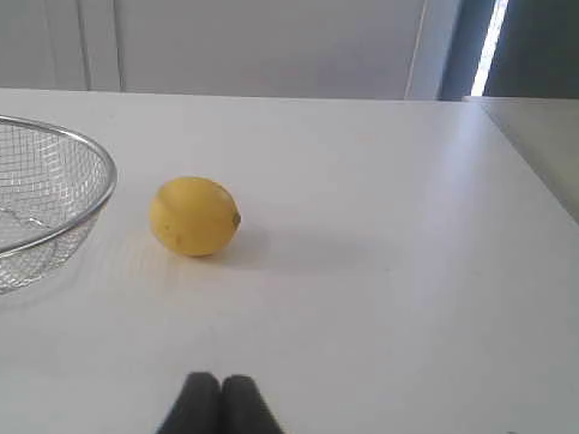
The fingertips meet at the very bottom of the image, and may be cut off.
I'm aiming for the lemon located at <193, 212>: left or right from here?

Left.

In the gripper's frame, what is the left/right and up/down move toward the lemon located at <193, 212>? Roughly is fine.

Left by 1 cm, then down by 4 cm.

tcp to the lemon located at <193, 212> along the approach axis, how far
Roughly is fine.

30 cm.

